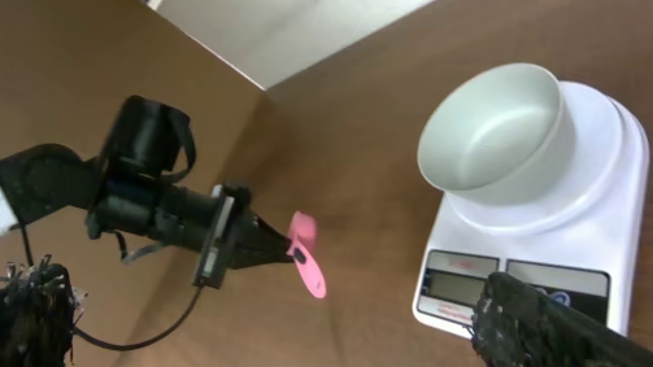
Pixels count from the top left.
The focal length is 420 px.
**Question:** If the two vertical halves of the frame changed places, would the part of the scale at pixel (565, 250) be found to the right of the centre line?
**Answer:** no

**Question:** Which side edge of the image, left or right, would the scale at pixel (565, 250) reach first if pushed sideways along the shortest route out?
**Answer:** right

